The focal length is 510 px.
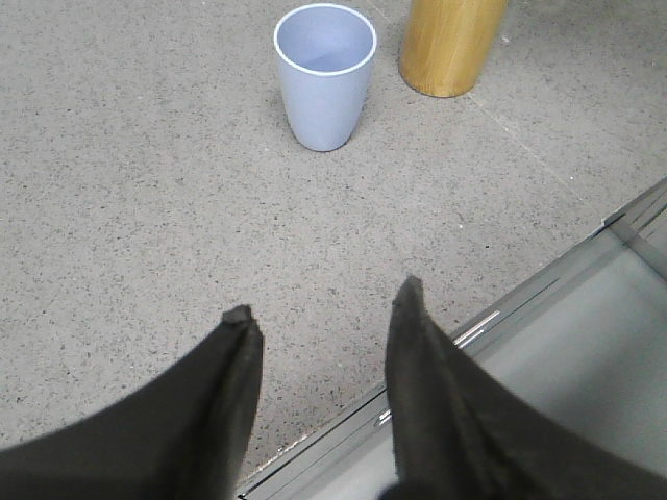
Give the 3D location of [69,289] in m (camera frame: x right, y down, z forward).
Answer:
(-0.201, 0.047, 0.390)

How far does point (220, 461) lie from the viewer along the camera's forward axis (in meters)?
0.09

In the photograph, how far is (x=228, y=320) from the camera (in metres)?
0.11

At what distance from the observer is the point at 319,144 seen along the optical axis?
45.2cm

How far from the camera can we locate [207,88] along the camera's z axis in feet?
1.65

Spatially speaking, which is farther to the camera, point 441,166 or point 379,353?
point 441,166

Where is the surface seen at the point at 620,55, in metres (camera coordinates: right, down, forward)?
(0.305, -0.183, 0.550)

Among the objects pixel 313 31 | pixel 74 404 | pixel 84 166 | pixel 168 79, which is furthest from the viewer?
pixel 168 79

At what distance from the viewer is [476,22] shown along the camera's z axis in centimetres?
43.3

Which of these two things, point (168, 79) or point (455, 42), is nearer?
point (455, 42)

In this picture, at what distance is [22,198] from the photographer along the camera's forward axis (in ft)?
1.41

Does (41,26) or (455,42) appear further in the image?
(41,26)

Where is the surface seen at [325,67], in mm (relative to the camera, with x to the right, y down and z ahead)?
(-8, -141, 452)

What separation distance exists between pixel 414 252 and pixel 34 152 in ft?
1.12

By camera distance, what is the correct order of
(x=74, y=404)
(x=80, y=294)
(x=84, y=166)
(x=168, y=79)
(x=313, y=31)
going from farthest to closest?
1. (x=168, y=79)
2. (x=84, y=166)
3. (x=313, y=31)
4. (x=80, y=294)
5. (x=74, y=404)

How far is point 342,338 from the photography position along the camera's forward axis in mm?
378

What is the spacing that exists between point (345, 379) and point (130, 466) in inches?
12.39

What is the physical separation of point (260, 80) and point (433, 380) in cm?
46.1

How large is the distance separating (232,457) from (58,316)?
1.110ft

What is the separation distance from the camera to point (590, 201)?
45.1cm

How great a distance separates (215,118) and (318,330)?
0.754 feet

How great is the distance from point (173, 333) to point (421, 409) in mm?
313

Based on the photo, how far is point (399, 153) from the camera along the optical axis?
1.540 ft
